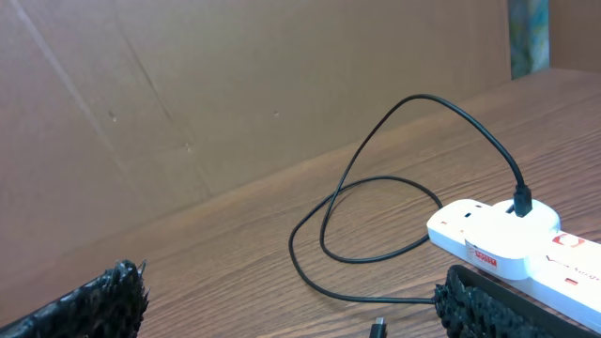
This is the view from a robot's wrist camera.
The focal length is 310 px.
[request] Is the target, the white adapter at pixel (539, 258), left or right of where the fingers are?
[reply] right
[request] Along the line the hand is pointing, how far ahead of the fingertips does the red label at pixel (481, 256) lie in metres?
[reply] 0.131
[request] Relative to the gripper, how far over to the left or right is the red label at pixel (481, 256) in metres?
[reply] right: 0.155
[request] Robot self-check: advance 0.19 m in gripper direction; still short of the white adapter at pixel (539, 258)?
[reply] No
